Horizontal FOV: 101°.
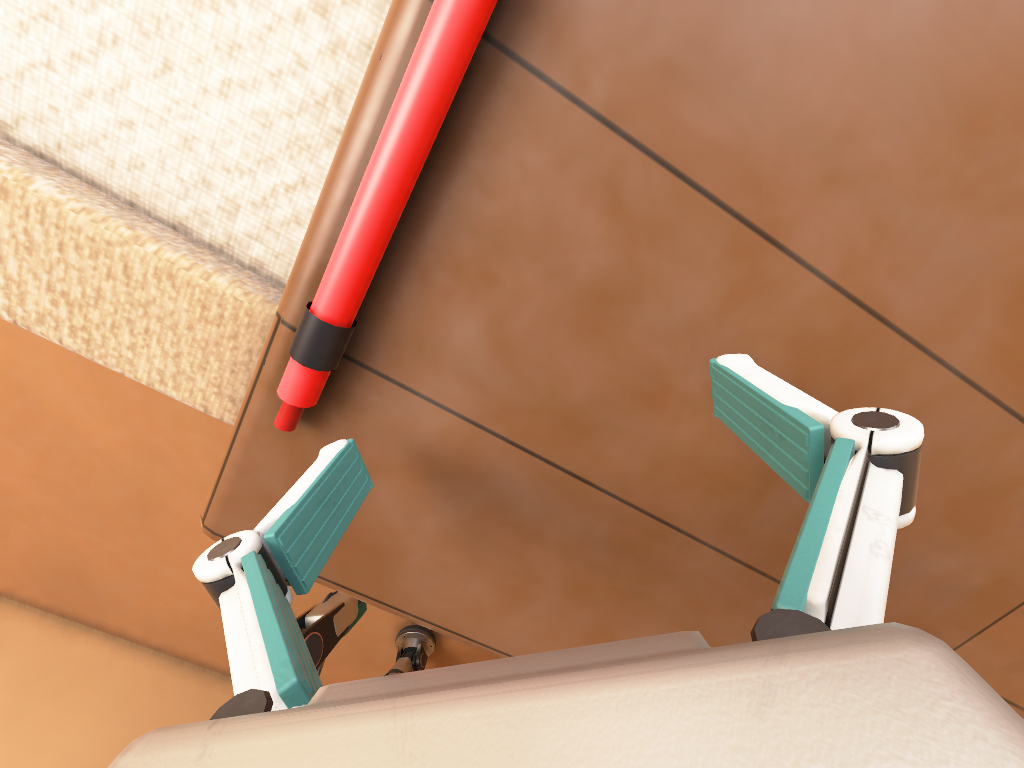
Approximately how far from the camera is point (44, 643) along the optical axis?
970 mm

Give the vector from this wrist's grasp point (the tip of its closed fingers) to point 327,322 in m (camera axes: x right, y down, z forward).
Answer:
(-0.084, -0.043, 0.003)

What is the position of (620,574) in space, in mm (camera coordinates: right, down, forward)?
(64, 113, 248)

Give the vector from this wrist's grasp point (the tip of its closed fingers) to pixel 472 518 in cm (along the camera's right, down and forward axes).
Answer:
(-2.9, 5.8, 6.2)

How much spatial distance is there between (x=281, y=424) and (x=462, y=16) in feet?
0.581

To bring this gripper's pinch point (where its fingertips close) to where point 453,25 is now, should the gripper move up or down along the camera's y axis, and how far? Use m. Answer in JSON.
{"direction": "up", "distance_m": 0.133}

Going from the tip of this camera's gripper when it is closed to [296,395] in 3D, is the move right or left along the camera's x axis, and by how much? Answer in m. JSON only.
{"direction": "left", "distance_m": 0.103}

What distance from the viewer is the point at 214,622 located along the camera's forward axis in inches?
40.12

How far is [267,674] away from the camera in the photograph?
78 mm

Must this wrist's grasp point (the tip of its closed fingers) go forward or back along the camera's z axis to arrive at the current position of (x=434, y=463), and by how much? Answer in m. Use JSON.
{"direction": "forward", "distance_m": 0.049}

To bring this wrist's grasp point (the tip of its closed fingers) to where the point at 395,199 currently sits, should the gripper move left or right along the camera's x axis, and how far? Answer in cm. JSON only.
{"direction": "left", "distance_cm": 5.1}

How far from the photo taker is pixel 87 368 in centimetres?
76.8

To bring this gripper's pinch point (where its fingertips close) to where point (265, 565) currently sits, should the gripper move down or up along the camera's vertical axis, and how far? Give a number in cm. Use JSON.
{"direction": "down", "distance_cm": 3.3}

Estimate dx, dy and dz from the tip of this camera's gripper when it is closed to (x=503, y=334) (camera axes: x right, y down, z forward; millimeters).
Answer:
(-11, -40, 22)

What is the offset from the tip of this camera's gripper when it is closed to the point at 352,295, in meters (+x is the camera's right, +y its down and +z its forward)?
(-0.073, -0.053, 0.000)

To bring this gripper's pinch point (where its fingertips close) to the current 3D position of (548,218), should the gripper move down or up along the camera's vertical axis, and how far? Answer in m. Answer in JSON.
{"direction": "up", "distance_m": 0.086}

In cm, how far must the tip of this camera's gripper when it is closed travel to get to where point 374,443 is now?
9.1

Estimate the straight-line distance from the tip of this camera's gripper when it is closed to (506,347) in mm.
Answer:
43
